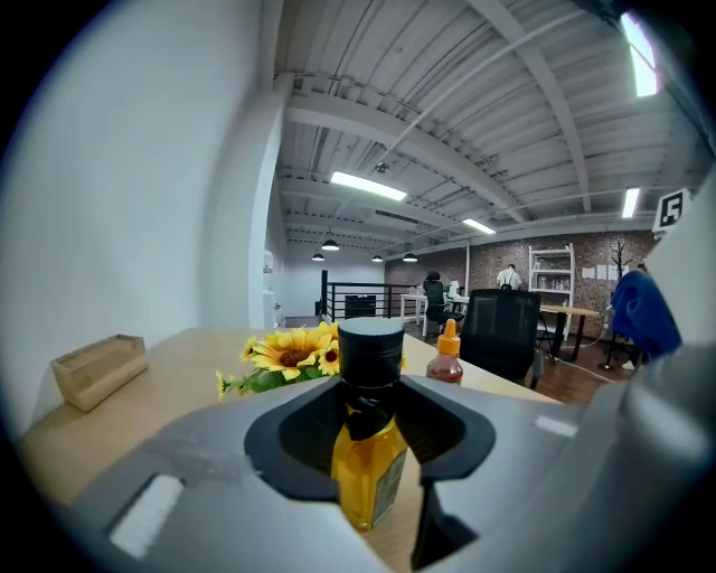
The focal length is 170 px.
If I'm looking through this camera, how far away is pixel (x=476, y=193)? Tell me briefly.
About 2.77 meters.
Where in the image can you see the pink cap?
This image doesn't seem to have a pink cap in it.
